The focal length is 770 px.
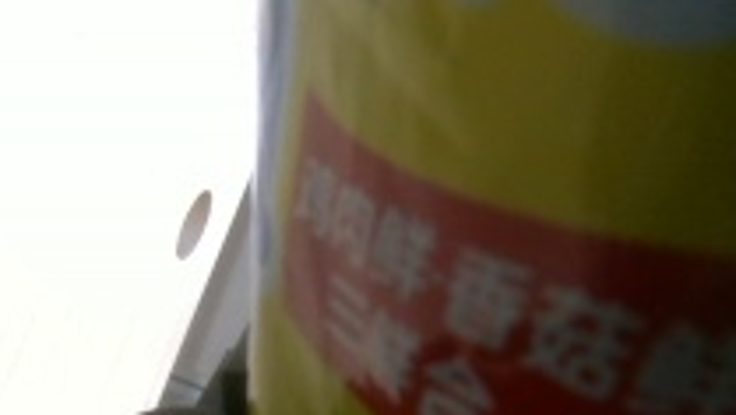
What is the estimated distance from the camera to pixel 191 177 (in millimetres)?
499

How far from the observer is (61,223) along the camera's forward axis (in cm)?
35.2

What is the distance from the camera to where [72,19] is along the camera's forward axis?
308 mm

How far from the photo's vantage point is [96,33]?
32.8 centimetres

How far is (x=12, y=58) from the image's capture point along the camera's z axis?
0.28m

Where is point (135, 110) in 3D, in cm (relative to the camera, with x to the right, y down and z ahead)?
(-11.2, -4.7, 38.9)

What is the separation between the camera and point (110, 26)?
0.34 m

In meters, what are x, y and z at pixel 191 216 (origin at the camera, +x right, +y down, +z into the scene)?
(-0.115, 0.007, 0.523)

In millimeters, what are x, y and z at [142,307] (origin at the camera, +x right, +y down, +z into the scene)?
(-138, 63, 486)

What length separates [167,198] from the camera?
1.542ft

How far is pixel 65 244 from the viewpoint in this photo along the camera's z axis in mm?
361

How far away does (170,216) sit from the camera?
483 millimetres
